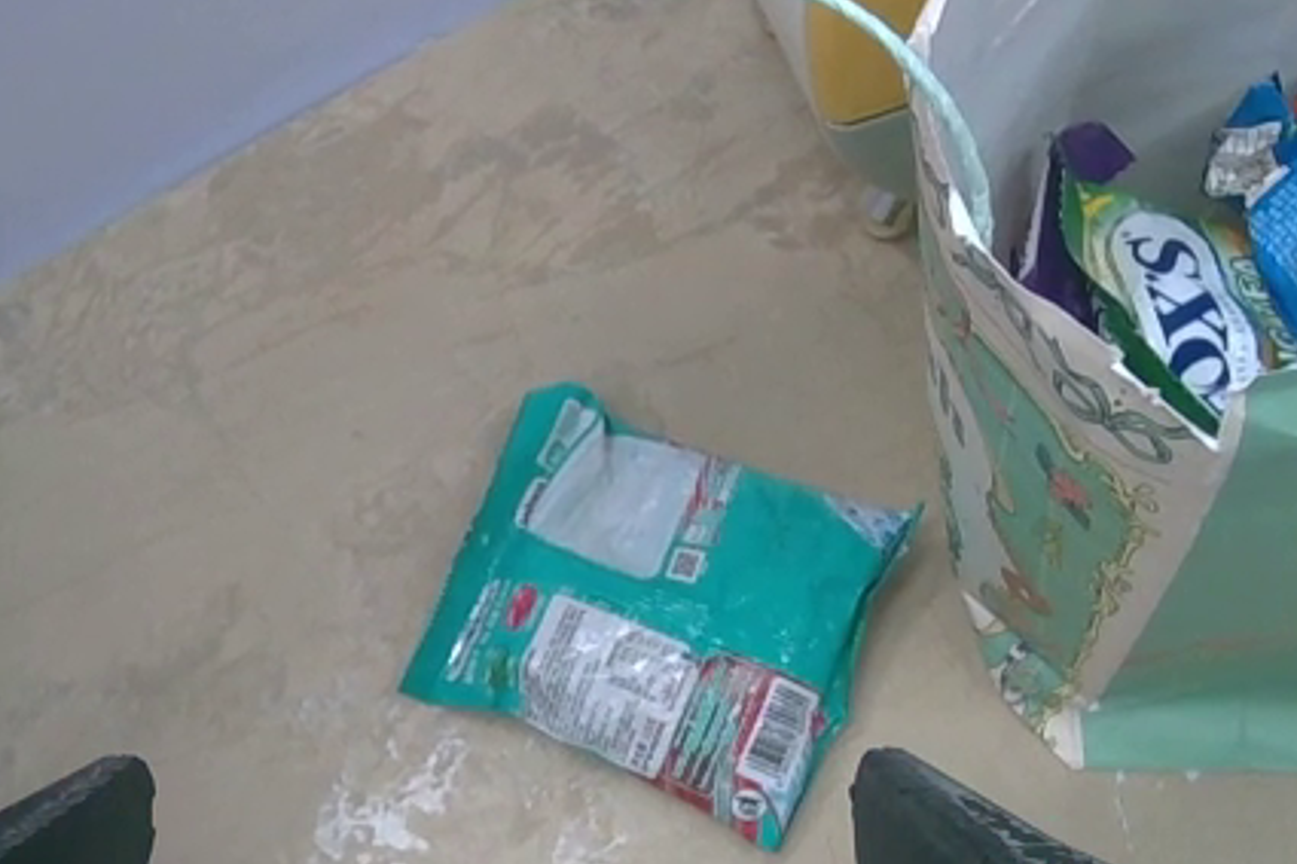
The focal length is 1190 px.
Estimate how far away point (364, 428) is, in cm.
51.5
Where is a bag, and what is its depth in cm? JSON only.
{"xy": [1286, 593], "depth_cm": 26.6}
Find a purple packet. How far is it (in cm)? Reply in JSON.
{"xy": [1087, 151], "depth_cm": 33.9}
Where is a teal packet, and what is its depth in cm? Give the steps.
Position in the image: (654, 599)
Edge pixels: (475, 519), (850, 681)
Span in the image = √((850 - 475)² + (681 - 519)²) = 408 px
Real span ≈ 14.9 cm
Distance = focal length · real span / span in the image = 1190 · 14.9 / 408 = 43.5 cm
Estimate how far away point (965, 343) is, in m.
0.258
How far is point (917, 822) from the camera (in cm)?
12.3
